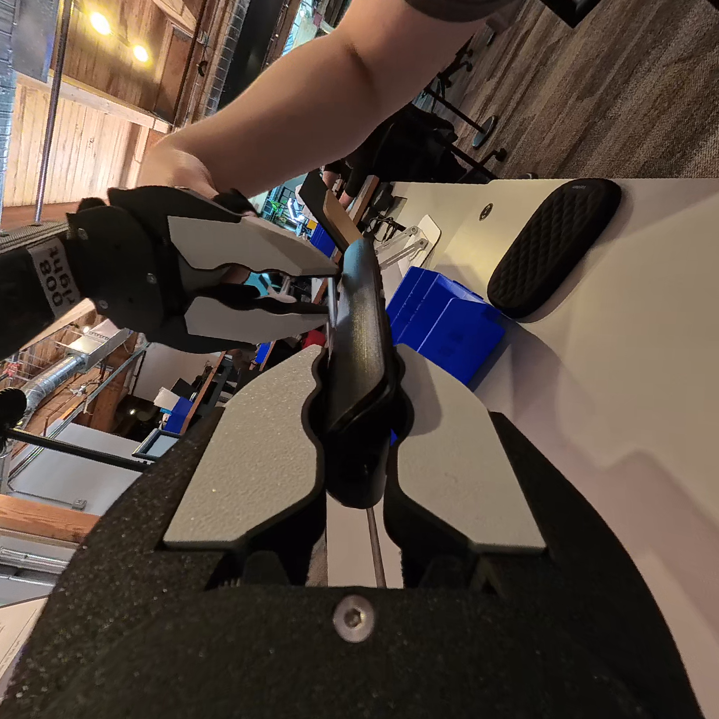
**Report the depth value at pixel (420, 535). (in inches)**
Roughly 2.7 inches from the viewpoint.

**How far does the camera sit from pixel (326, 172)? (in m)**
It's about 2.059 metres away.

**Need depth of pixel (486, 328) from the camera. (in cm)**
It's roughly 47.5 centimetres from the lens.

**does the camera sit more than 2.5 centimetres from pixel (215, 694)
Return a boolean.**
True

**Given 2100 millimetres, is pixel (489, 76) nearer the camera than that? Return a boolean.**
False

